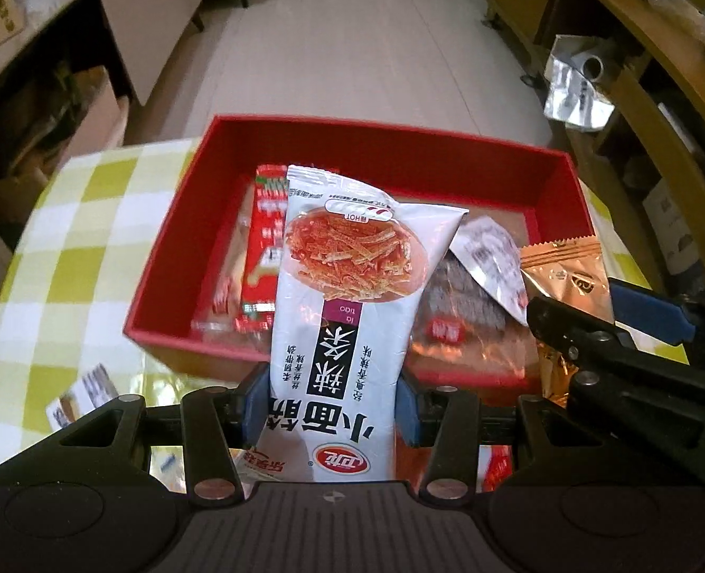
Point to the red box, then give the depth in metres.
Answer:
[160,263], 0.216 metres

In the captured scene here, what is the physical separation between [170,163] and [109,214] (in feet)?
0.253

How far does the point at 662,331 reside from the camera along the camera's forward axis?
13.3 cm

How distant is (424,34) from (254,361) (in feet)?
3.738

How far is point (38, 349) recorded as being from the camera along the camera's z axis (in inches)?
9.62

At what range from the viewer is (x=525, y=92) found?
87.0 cm

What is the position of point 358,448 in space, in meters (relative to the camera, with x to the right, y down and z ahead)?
(0.002, 0.057, 0.131)

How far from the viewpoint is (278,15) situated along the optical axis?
1.011m

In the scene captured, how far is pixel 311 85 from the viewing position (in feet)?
2.701

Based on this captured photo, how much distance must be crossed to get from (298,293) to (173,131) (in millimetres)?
779

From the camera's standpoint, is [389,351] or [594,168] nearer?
[389,351]

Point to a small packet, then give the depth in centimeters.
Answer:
(81, 395), 21.6 centimeters

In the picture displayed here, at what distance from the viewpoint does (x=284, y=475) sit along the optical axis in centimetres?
13.0

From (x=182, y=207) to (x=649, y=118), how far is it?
0.581 meters

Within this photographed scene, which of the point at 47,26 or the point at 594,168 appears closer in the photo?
the point at 47,26

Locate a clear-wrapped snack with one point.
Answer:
(461, 310)

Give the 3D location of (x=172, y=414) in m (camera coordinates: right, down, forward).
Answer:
(-0.046, 0.033, 0.090)

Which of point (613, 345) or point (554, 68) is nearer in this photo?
point (613, 345)

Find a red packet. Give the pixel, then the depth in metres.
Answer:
(263, 242), 0.233 metres

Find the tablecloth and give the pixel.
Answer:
[71,252]

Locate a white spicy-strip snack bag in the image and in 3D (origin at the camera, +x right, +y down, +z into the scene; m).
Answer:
[342, 294], at (-0.003, 0.003, 0.131)

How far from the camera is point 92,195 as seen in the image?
0.319 metres

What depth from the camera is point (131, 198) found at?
31.6 centimetres
